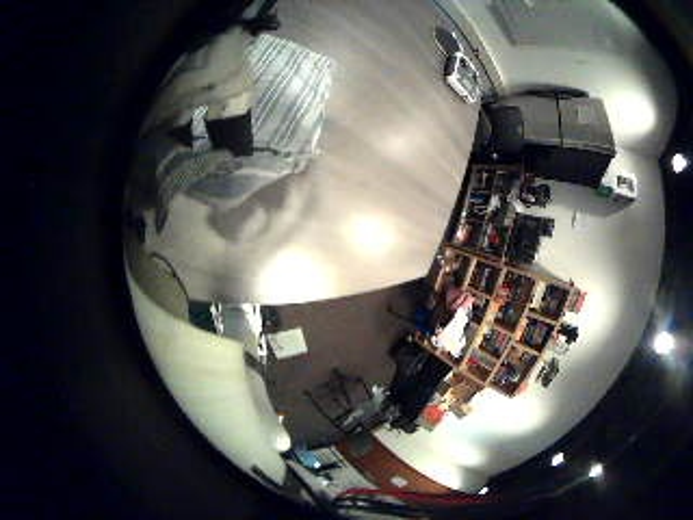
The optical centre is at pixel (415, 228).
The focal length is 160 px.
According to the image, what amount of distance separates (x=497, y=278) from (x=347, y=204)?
2093mm

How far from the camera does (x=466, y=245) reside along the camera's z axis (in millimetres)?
2136

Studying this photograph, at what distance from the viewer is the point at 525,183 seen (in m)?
1.70

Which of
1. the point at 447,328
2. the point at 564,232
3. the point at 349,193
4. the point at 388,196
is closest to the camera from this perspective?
the point at 349,193

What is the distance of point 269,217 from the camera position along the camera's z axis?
8.51 inches

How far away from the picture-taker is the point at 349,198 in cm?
32.0

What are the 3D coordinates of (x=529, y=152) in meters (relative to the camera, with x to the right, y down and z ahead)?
(1.284, -0.859, 1.487)

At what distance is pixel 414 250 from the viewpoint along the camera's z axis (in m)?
0.50

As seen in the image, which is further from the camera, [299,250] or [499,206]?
[499,206]

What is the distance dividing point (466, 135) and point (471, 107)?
0.15 metres

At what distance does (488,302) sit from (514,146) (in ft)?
5.85

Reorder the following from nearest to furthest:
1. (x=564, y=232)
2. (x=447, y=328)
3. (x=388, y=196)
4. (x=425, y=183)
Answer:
(x=388, y=196) < (x=425, y=183) < (x=447, y=328) < (x=564, y=232)

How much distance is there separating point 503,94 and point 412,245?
7.762 ft

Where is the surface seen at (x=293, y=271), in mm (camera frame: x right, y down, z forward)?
(-236, 83, 262)

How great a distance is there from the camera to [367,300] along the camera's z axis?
1419 mm

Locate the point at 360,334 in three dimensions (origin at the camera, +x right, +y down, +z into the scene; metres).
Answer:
(-0.559, 1.075, 1.423)

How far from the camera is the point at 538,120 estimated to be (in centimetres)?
154.8

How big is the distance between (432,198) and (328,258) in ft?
1.14

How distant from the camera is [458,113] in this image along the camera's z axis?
51.9 cm

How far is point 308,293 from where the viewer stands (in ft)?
0.95

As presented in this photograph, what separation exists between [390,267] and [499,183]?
6.851 ft

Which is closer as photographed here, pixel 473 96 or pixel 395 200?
pixel 395 200

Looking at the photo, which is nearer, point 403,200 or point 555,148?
point 403,200
